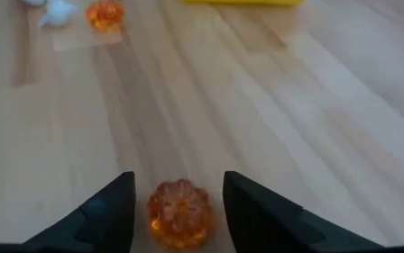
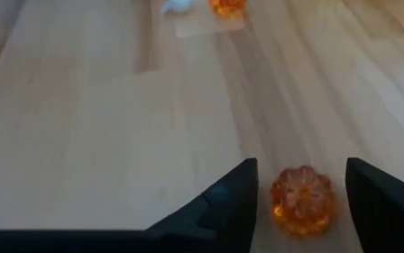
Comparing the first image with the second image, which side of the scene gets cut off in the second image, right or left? right
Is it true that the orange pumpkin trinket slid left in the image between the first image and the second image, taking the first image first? no
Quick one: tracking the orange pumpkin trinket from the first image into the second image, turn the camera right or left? right
